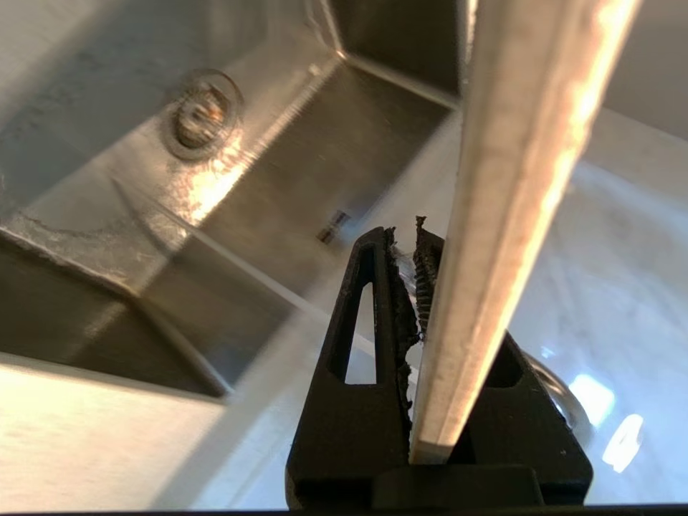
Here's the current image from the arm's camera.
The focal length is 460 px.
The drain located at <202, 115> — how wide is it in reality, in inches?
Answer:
4.6 in
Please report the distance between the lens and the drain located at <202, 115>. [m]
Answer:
0.565 m
